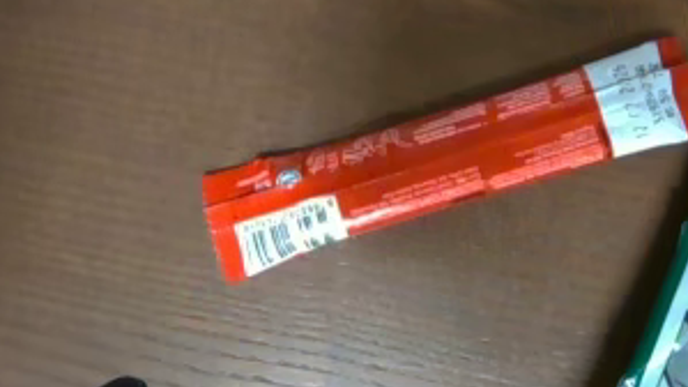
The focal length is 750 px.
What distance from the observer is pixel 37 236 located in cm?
25.0

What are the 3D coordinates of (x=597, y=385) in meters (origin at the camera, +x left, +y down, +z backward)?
(-0.078, 0.059, -0.224)

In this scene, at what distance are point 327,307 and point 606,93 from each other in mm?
108

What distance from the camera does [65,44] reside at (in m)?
0.252

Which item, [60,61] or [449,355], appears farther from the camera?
[60,61]

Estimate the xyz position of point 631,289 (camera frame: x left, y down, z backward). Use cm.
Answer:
(-9.0, 3.0, -22.4)

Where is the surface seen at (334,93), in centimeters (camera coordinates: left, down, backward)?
(0.2, -3.2, -23.9)

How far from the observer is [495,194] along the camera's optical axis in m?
0.231

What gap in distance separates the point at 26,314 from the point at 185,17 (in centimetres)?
10.4

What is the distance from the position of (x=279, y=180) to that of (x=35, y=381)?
0.097 meters

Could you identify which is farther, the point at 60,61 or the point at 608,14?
the point at 60,61

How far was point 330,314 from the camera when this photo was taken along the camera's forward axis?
237 millimetres

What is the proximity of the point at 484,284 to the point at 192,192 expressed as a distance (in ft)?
0.313

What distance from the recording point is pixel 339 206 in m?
0.228

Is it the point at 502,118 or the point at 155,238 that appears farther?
the point at 155,238

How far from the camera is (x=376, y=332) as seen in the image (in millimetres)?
234

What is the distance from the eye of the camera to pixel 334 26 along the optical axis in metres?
0.240

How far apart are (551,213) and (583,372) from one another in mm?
50

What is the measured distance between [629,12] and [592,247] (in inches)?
3.01

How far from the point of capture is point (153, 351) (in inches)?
9.59

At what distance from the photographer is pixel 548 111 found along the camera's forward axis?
219 mm
